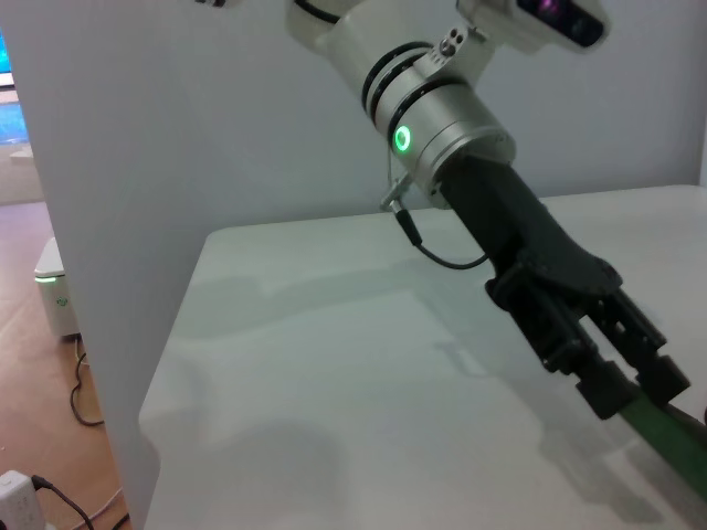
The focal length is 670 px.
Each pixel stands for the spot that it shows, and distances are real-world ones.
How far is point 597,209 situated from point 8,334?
2132mm

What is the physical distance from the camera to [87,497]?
1563mm

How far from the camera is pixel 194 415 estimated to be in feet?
1.41

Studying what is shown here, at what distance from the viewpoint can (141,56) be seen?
691 mm

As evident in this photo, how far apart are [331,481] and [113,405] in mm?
574

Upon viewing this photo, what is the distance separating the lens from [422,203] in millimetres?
804

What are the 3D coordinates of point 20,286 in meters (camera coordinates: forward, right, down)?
(2.638, -1.329, 0.077)

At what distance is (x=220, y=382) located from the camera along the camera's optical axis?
46.3 cm

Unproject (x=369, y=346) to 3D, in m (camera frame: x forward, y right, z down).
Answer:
(0.501, 0.006, 0.060)

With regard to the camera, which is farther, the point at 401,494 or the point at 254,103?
the point at 254,103

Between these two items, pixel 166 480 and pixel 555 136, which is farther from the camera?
pixel 555 136

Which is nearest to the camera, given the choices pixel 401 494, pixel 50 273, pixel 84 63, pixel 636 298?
pixel 401 494

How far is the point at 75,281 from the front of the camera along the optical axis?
2.563 ft

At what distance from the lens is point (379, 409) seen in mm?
429

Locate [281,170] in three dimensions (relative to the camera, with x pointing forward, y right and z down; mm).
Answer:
(763, -91, -110)

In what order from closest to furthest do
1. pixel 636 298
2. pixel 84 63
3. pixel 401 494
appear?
1. pixel 401 494
2. pixel 636 298
3. pixel 84 63

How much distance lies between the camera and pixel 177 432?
0.41 metres

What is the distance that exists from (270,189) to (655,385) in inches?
20.25

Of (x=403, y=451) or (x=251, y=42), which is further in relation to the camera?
(x=251, y=42)

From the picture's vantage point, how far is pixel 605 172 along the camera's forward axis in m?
0.83

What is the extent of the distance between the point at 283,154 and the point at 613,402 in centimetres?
51.7

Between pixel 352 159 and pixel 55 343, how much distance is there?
179.5cm

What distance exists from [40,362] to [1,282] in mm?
748
